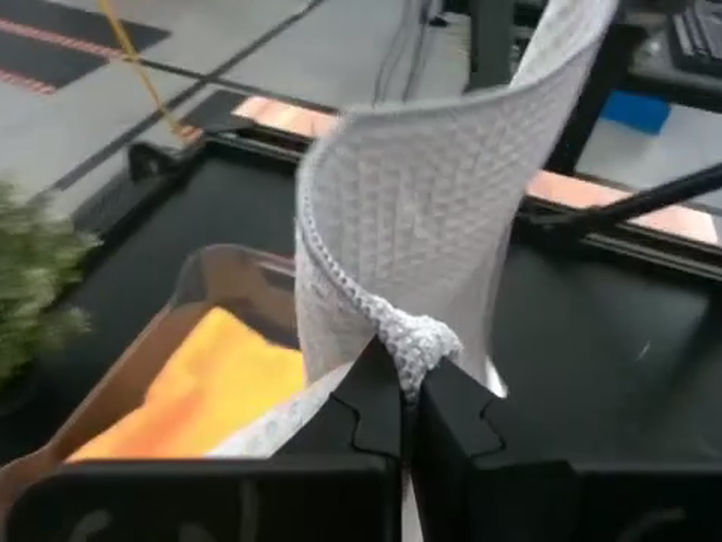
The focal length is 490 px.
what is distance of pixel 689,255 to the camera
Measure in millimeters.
625 millimeters
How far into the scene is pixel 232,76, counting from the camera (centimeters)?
265.1 centimeters
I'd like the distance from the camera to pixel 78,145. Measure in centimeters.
208.1 centimeters
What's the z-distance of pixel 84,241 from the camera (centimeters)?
37.2 centimeters
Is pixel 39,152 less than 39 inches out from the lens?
No
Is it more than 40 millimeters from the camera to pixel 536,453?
Yes
